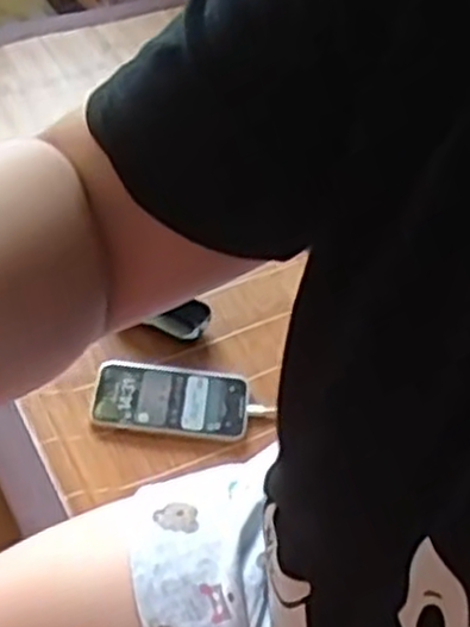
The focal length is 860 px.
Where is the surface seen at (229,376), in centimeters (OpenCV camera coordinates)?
(-0.6, 6.3, 86.5)

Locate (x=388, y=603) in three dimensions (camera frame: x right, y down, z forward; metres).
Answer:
(0.053, 0.100, 0.304)

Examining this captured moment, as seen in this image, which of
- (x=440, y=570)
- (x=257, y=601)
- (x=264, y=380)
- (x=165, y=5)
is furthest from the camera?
(x=165, y=5)

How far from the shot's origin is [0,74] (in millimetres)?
1247

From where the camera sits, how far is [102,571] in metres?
0.568

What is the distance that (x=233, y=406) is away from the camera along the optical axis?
0.838 m

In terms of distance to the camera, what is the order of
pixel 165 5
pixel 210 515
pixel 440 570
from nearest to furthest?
pixel 440 570
pixel 210 515
pixel 165 5

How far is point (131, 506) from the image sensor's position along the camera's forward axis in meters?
0.618

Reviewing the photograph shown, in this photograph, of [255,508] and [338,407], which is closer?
[338,407]

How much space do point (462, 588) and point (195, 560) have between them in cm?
30.3

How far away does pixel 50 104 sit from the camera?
1224 millimetres

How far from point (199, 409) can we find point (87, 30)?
0.732 meters

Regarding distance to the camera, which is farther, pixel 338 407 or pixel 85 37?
pixel 85 37

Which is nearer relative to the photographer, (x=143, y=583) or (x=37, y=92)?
(x=143, y=583)

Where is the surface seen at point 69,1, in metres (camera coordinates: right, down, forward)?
(-0.430, -0.809, 2.209)

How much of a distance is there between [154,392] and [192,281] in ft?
1.537

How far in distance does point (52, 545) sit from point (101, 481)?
0.164m

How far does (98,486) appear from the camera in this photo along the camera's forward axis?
75.9cm

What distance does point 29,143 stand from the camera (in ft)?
1.120

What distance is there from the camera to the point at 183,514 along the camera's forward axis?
1.921ft

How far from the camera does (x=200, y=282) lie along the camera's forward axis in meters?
0.380

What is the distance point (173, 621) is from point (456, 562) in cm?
29.9

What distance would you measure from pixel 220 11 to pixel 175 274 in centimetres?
11.2
